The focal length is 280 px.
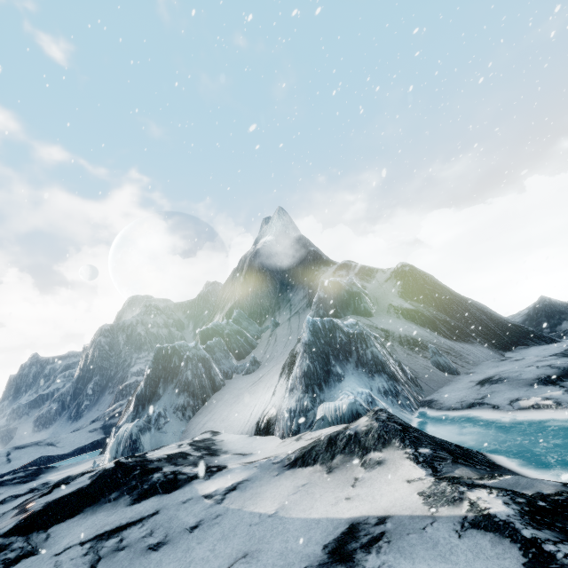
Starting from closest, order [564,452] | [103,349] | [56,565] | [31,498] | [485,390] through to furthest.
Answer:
[56,565] → [564,452] → [31,498] → [485,390] → [103,349]

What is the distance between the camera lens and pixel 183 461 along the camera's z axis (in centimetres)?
1110

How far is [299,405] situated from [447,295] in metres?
19.0

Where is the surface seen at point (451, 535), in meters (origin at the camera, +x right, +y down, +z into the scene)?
(2.15, 3.23, 3.65)

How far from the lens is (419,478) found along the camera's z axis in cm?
546

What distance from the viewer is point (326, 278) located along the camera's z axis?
35.7 m

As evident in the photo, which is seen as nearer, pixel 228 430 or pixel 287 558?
pixel 287 558

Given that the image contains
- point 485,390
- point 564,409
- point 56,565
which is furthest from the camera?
point 485,390

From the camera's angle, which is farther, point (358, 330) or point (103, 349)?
point (103, 349)

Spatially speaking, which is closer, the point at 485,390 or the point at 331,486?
the point at 331,486

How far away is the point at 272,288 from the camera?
41000mm

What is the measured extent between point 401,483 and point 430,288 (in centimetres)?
2389

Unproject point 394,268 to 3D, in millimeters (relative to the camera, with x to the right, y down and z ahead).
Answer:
(12140, -1706, 31203)

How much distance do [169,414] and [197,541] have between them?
51.3 feet

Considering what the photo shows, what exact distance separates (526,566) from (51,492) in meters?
12.9

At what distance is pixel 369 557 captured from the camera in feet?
12.4

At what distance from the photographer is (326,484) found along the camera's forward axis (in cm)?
669

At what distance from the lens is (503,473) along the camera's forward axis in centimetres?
574

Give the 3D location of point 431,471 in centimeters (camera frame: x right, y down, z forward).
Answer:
(293, 373, 564)

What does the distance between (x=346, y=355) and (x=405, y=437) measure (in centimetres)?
976

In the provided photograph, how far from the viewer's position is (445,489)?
181 inches

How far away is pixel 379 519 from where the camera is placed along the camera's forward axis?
15.3ft

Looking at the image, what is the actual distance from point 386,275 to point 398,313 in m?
8.77
